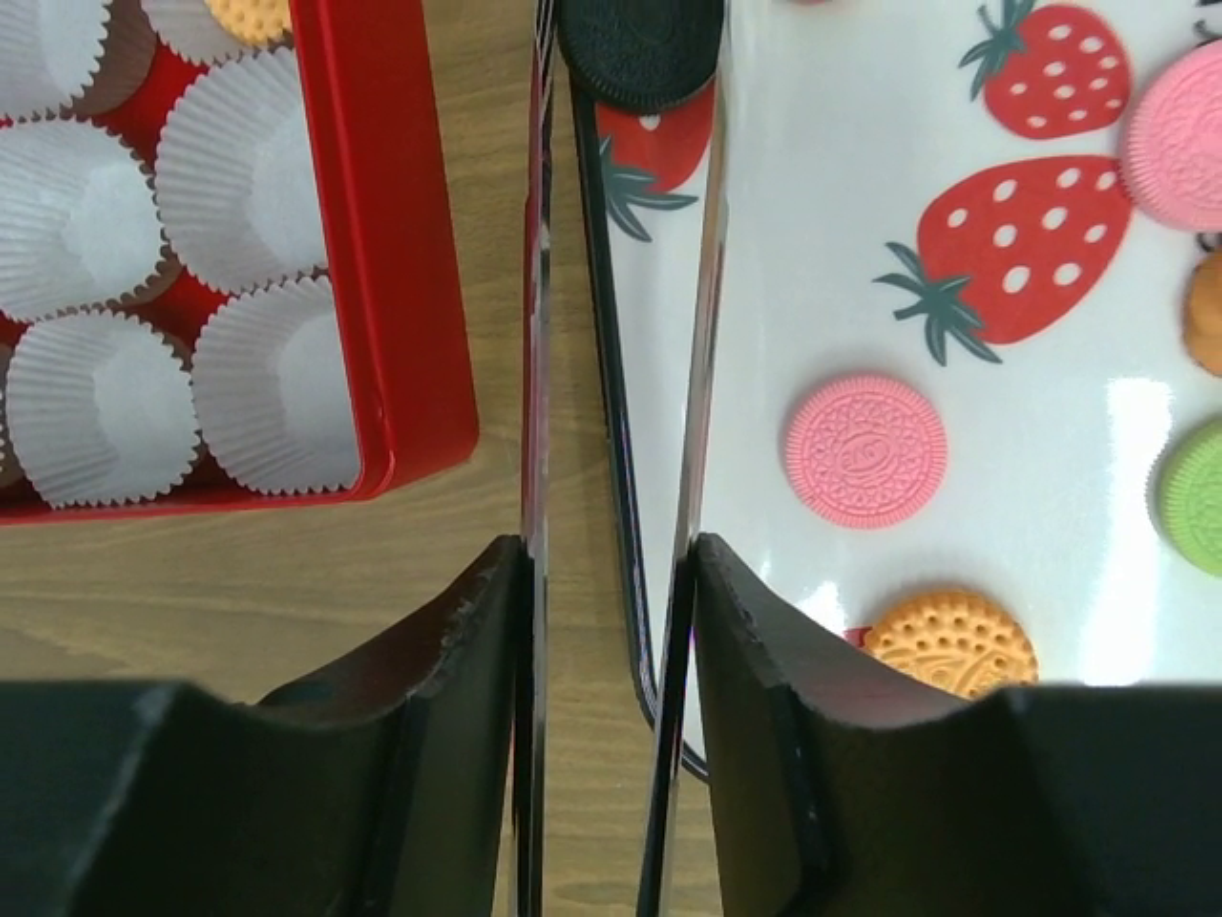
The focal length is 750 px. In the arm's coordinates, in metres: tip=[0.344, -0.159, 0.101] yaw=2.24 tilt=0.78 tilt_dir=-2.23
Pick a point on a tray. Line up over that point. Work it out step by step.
Tray: pixel (860, 123)
Going straight down, the gripper lands at: (674, 487)
Offset right in the picture ≈ 0.051 m
Offset up in the picture ≈ 0.103 m
Picture right, in the arm's axes = (cos(yaw), sin(yaw)) = (cos(2.24), sin(2.24)) = (-0.620, 0.784)
Picture up, in the arm's axes = (-sin(yaw), cos(yaw)) = (-0.784, -0.620)
Move = offset right × picture right + offset up × picture up = 0.051 × (-0.620, 0.784) + 0.103 × (-0.784, -0.620) = (-0.112, -0.024) m
New position = tip + move = (0.344, -0.159) + (-0.112, -0.024) = (0.232, -0.183) m
Length of the move = √((-0.112)² + (-0.024)²) = 0.115 m
Lined up before the move (within 0.02 m)? 0.115 ≥ 0.02, so no
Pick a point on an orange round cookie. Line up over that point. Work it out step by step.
Orange round cookie: pixel (948, 639)
Going straight down, the gripper lands at: (674, 487)
Offset right in the picture ≈ 0.079 m
Offset up in the picture ≈ -0.040 m
Picture right, in the arm's axes = (cos(yaw), sin(yaw)) = (cos(2.24), sin(2.24)) = (-0.620, 0.784)
Picture up, in the arm's axes = (-sin(yaw), cos(yaw)) = (-0.784, -0.620)
Move = offset right × picture right + offset up × picture up = 0.079 × (-0.620, 0.784) + (-0.040) × (-0.784, -0.620) = (-0.018, 0.087) m
New position = tip + move = (0.344, -0.159) + (-0.018, 0.087) = (0.326, -0.072) m
Length of the move = √((-0.018)² + 0.087²) = 0.089 m
Lined up before the move (within 0.02 m)? 0.089 ≥ 0.02, so no
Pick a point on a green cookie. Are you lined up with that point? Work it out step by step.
Green cookie: pixel (1190, 486)
Going straight down, the gripper lands at: (674, 487)
Offset right in the picture ≈ 0.138 m
Offset up in the picture ≈ 0.004 m
Picture right, in the arm's axes = (cos(yaw), sin(yaw)) = (cos(2.24), sin(2.24)) = (-0.620, 0.784)
Picture up, in the arm's axes = (-sin(yaw), cos(yaw)) = (-0.784, -0.620)
Move = offset right × picture right + offset up × picture up = 0.138 × (-0.620, 0.784) + 0.004 × (-0.784, -0.620) = (-0.089, 0.106) m
New position = tip + move = (0.344, -0.159) + (-0.089, 0.106) = (0.255, -0.053) m
Length of the move = √((-0.089)² + 0.106²) = 0.138 m
Lined up (within 0.02 m)? 0.138 ≥ 0.02, so no
